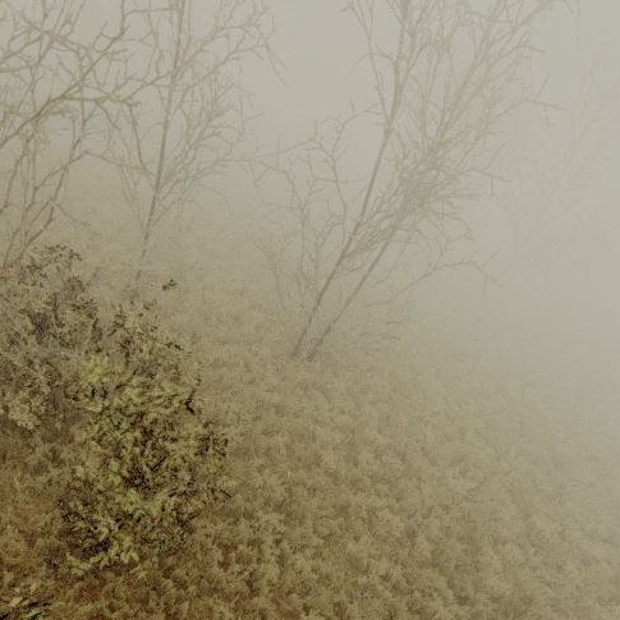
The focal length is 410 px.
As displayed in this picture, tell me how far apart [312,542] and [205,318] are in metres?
7.17

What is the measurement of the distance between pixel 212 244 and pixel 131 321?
1146cm

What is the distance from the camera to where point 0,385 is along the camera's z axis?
6.68m

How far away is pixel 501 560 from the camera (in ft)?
30.6

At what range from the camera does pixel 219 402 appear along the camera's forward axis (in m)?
9.69

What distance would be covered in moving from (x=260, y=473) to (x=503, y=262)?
3352 centimetres

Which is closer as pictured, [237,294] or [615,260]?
[237,294]

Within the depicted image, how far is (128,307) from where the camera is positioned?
10693 mm

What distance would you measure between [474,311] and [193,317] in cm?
1665

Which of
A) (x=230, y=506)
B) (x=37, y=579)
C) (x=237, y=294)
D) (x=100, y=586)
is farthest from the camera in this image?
(x=237, y=294)

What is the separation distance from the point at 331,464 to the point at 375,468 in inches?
41.5

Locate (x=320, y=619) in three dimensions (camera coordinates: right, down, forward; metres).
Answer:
(0.15, 4.95, 6.29)

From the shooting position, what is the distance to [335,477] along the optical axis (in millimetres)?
9366

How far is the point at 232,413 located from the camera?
29.7 feet

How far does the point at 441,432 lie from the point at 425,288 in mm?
12253

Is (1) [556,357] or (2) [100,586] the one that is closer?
(2) [100,586]

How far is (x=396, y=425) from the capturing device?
1181 centimetres

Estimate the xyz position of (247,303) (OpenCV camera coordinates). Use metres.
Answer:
(-2.07, -0.19, 13.22)

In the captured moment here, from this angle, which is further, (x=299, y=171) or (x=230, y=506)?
(x=299, y=171)

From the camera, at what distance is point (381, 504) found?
8.79 meters

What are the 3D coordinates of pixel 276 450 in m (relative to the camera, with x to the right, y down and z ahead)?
(-0.76, 3.15, 8.96)

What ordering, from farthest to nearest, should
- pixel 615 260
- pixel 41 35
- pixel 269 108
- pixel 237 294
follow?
1. pixel 269 108
2. pixel 615 260
3. pixel 237 294
4. pixel 41 35

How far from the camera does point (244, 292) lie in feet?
48.7
